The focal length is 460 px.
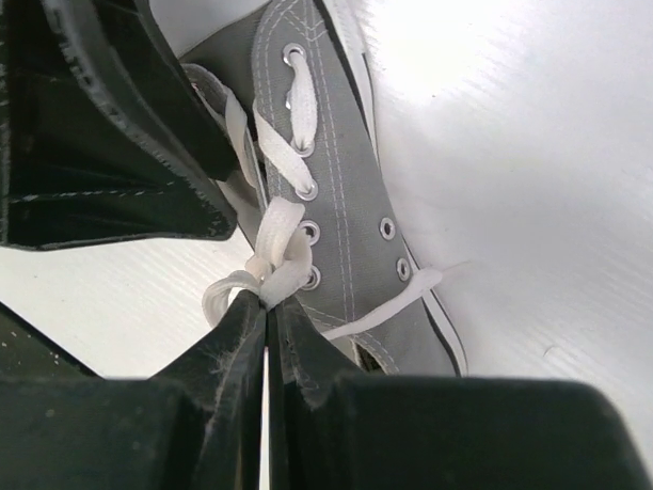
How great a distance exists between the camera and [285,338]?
4.01 inches

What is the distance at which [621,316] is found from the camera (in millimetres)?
217

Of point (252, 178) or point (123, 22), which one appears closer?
point (123, 22)

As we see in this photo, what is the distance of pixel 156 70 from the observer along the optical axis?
0.153m

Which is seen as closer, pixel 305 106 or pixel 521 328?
pixel 305 106

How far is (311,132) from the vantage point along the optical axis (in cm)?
16.8

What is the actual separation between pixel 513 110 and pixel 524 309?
9.0 cm

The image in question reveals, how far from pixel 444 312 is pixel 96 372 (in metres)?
0.224

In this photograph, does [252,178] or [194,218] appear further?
[252,178]

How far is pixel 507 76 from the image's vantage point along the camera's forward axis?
0.198m

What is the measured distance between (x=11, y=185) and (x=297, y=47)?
0.108 meters

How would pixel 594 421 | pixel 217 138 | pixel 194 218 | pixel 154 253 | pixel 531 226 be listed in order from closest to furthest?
pixel 594 421 → pixel 194 218 → pixel 217 138 → pixel 531 226 → pixel 154 253

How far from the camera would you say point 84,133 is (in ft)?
0.410

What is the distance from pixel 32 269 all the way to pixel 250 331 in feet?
0.794

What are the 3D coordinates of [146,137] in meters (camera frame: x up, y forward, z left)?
(0.030, 0.123, 0.050)

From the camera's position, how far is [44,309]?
28.5 cm

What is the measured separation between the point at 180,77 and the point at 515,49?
13.4cm

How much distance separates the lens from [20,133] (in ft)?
0.375

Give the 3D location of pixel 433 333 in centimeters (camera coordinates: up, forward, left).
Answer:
(-4.0, 21.4, -4.7)

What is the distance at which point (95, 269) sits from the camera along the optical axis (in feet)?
0.878

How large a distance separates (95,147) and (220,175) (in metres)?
0.067

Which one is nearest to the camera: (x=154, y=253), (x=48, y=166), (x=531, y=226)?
(x=48, y=166)

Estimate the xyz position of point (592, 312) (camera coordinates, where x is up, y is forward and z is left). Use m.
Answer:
(-0.030, 0.218, -0.118)
